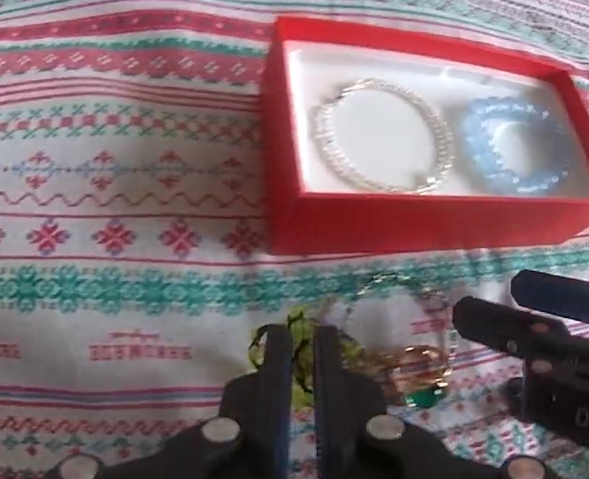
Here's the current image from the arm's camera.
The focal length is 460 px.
Which is closer to where the photo was taken from, point (x=538, y=4) or point (x=68, y=437)?
(A) point (x=538, y=4)
(B) point (x=68, y=437)
(B)
Which of point (x=30, y=386) and point (x=130, y=14) is at the greater distance from the camera?
(A) point (x=130, y=14)
(B) point (x=30, y=386)
(A)
Looking at this photo, what's the depth of point (x=391, y=196)?
(A) 162 mm
(B) 105 mm
(A)
Tell me the distance from the viewpoint to point (x=381, y=469).
(A) 74 mm
(B) 153 mm
(C) 313 mm
(D) 36 mm
(A)
Report the depth value at point (x=191, y=408).
(A) 168 mm
(B) 343 mm
(A)
